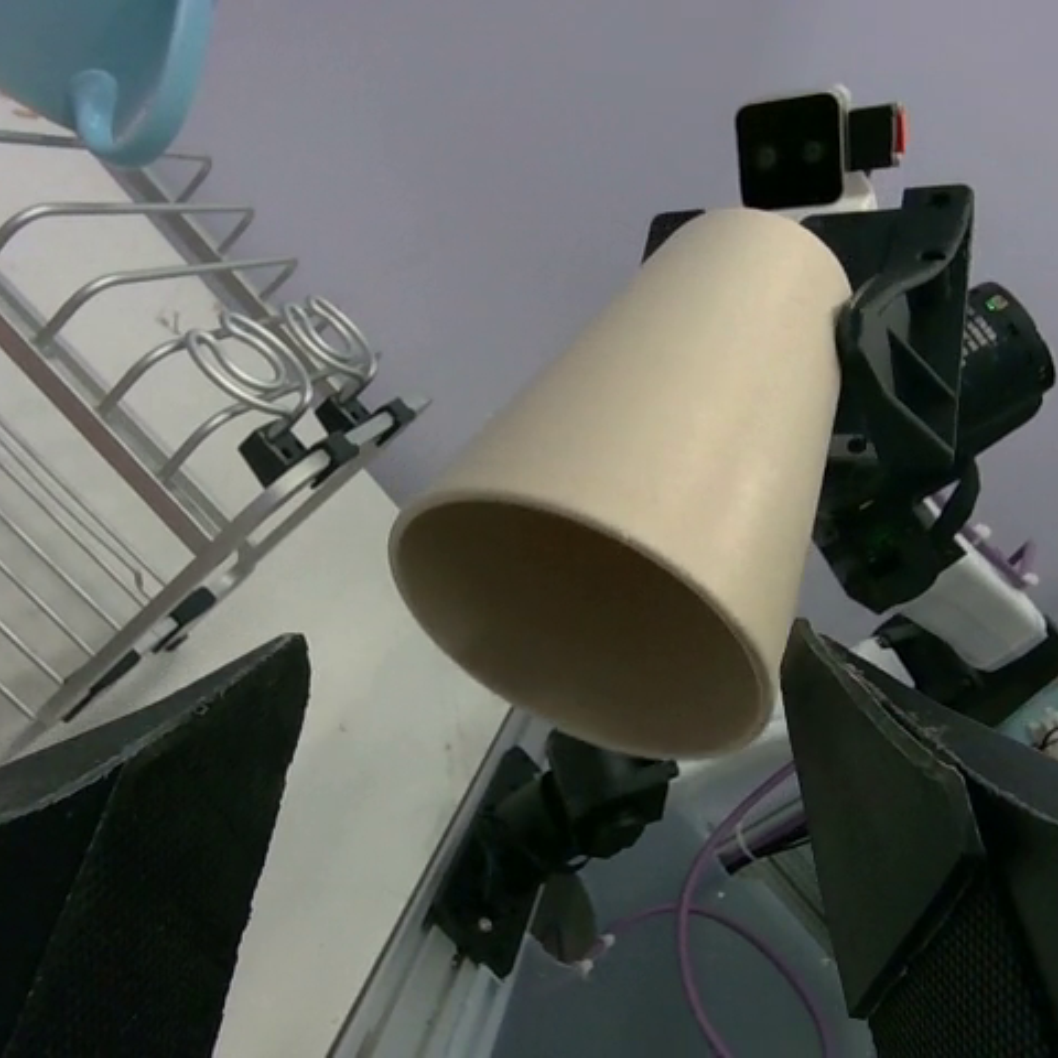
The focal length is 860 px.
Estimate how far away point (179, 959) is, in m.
0.106
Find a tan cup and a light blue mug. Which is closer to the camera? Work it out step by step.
Tan cup: pixel (602, 560), depth: about 23.3 cm
Light blue mug: pixel (106, 67), depth: about 29.0 cm
Compare the depths: 23.3 < 29.0
Closer to the camera: tan cup
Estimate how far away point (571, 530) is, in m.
0.232
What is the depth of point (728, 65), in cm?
73.3
